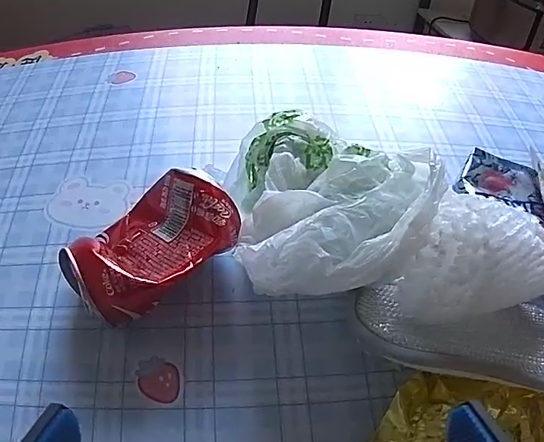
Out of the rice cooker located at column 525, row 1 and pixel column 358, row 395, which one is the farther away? rice cooker located at column 525, row 1
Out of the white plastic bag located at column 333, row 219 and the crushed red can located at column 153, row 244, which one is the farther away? crushed red can
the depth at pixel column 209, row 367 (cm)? 25.2
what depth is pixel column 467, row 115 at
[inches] 16.8
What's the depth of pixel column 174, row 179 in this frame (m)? 0.275
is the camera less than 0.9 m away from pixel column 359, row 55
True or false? true
